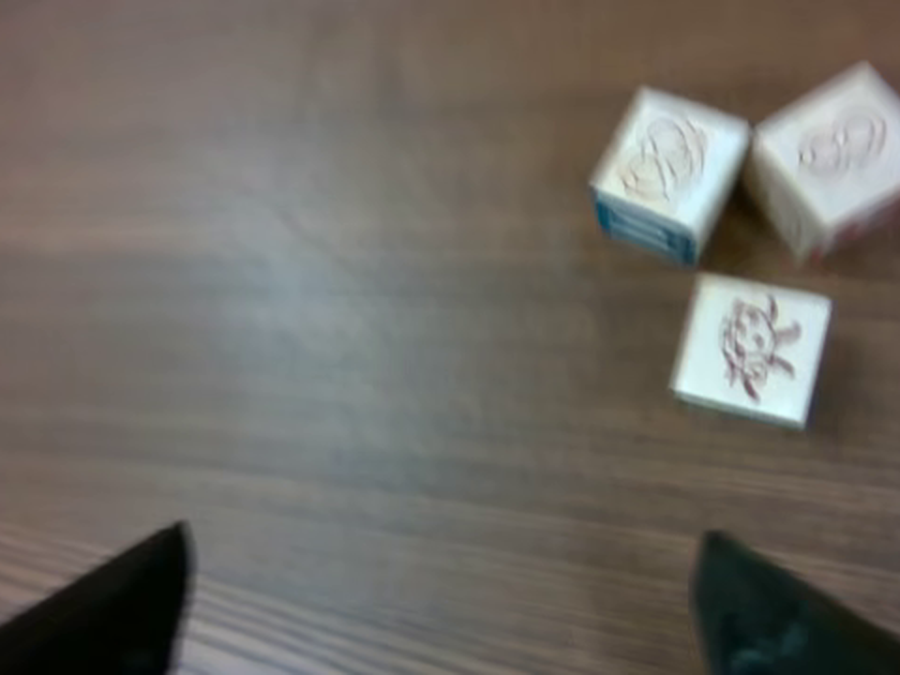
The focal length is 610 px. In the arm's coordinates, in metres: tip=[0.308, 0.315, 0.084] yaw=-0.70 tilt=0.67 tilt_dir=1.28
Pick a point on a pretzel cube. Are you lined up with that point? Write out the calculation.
Pretzel cube: at (846, 158)
Spot straight below the gripper: (538, 506)
Gap right in the image ≈ 0.083 m
Gap up in the image ≈ 0.087 m
Image right, in the arm's axes = (cos(yaw), sin(yaw)) = (cos(-0.70), sin(-0.70)) = (0.765, -0.644)
Image up, in the arm's axes = (-sin(yaw), cos(yaw)) = (0.644, 0.765)
Move = gap right · image right + gap up · image up = 0.083 · (0.765, -0.644) + 0.087 · (0.644, 0.765) = (0.120, 0.013) m
Goal = tip + move = (0.308, 0.315) + (0.120, 0.013) = (0.428, 0.328) m
Distance to move = √(0.120² + 0.013²) = 0.121 m
Lined up (within 0.02 m)? 0.121 ≥ 0.02, so no
